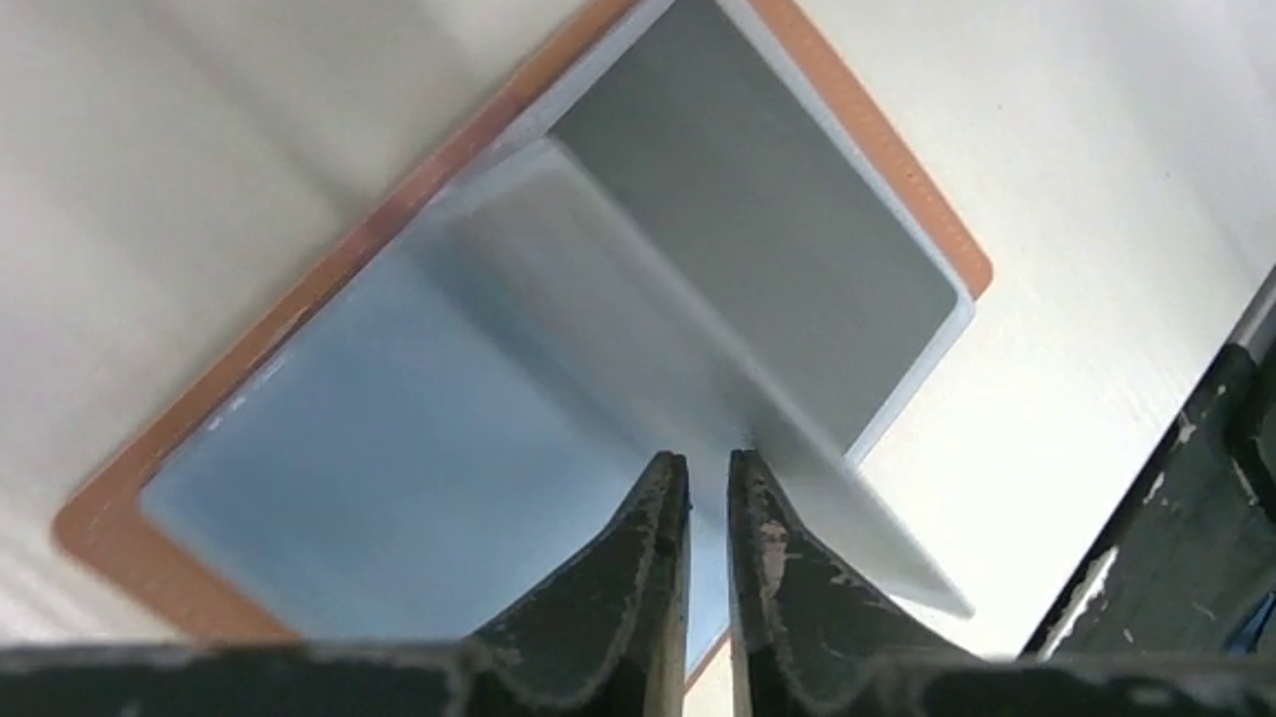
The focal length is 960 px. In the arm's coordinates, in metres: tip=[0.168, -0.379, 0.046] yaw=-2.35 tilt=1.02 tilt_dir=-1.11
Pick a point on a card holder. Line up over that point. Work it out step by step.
Card holder: at (321, 473)
Spot straight below the gripper: (616, 460)
Offset right in the picture ≈ -0.054 m
Offset up in the picture ≈ 0.000 m
Picture right, in the arm's axes = (cos(yaw), sin(yaw)) = (cos(-2.35), sin(-2.35)) = (-0.703, -0.711)
Picture up, in the arm's axes = (-sin(yaw), cos(yaw)) = (0.711, -0.703)
Move = offset right * picture right + offset up * picture up = -0.054 * (-0.703, -0.711) + 0.000 * (0.711, -0.703) = (0.038, 0.038) m
Goal = tip + move = (0.168, -0.379) + (0.038, 0.038) = (0.206, -0.341) m
Distance to move = sqrt(0.038^2 + 0.038^2) = 0.054 m
Lined up before moving (within 0.02 m)? 0.054 >= 0.02, so no
